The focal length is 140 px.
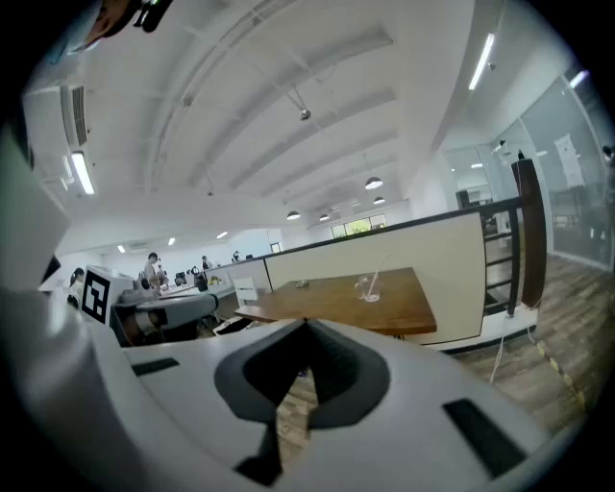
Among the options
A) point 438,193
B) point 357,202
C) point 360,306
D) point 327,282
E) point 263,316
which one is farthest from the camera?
point 357,202

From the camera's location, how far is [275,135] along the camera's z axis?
298.8cm

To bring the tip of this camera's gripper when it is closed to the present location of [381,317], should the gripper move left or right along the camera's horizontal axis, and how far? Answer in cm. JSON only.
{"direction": "right", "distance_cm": 25.2}

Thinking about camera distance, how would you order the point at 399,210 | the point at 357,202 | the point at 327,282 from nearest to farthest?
the point at 327,282, the point at 399,210, the point at 357,202

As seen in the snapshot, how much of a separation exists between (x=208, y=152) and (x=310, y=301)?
4109 millimetres

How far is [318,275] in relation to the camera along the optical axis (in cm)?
117.5

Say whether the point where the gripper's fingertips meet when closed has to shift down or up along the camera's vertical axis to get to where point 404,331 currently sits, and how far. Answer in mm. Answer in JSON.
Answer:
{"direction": "down", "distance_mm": 191}

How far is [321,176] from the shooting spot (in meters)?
4.97

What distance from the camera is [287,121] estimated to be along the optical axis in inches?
103.52

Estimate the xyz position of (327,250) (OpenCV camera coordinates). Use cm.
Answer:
(14.0, 2.5, 111.4)

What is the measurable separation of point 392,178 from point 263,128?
495.8 cm

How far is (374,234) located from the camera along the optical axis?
0.93 metres

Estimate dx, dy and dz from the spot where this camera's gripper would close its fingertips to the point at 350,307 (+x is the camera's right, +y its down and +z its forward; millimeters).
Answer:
(179, 201, 460)

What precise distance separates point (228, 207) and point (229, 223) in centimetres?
60.7

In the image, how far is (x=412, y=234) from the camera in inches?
31.52

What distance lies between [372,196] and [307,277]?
5607mm

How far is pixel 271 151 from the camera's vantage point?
349.2cm

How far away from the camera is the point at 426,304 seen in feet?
1.33

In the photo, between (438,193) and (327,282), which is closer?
(327,282)

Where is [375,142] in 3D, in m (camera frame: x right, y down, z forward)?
(1.927, -3.045, 3.474)

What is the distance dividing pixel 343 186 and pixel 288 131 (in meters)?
3.40

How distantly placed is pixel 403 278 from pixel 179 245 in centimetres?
640.0

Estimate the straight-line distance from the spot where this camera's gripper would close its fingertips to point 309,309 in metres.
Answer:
0.59

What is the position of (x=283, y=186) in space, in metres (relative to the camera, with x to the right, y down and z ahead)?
(-0.905, -2.172, 4.964)

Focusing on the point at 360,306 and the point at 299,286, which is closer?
the point at 360,306

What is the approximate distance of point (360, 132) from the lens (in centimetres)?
312.6

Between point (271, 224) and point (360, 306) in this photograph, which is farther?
point (271, 224)
